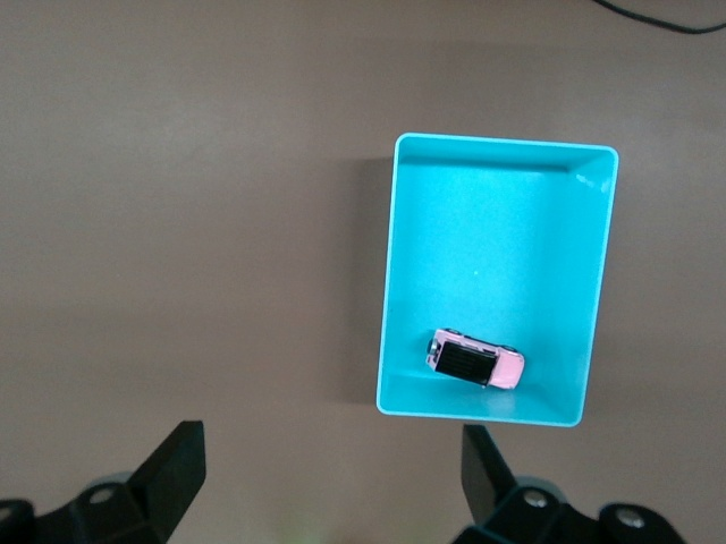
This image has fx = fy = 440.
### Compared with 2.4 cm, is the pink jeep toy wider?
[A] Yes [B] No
[A] Yes

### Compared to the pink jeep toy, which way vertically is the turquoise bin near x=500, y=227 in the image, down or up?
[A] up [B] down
[A] up

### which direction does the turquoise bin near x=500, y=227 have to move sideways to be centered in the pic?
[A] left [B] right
[A] left

